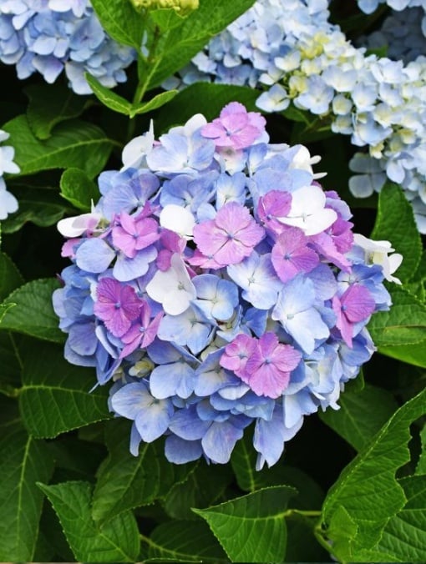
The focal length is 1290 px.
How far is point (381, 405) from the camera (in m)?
0.746
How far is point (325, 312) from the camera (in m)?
0.613
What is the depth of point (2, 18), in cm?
75.0
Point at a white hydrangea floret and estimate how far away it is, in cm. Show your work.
Location: (380, 255)
Edges: (356, 233), (400, 280)
Span in pixels = √((400 - 356)² + (280 - 233)²) = 64 px
Actual span ≈ 3.3 cm
Depth = focal length × actual span / span in pixels = 1290 × 3.3 / 64 = 66.5 cm
